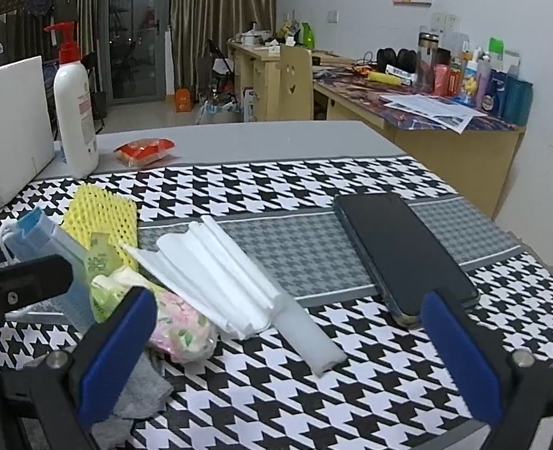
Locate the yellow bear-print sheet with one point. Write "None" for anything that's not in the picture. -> None
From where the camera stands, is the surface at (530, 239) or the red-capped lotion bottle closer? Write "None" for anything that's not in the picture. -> Going with the red-capped lotion bottle.
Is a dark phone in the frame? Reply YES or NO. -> YES
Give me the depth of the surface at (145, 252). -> It's roughly 23.7cm from the lens.
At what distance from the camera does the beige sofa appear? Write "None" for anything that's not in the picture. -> None
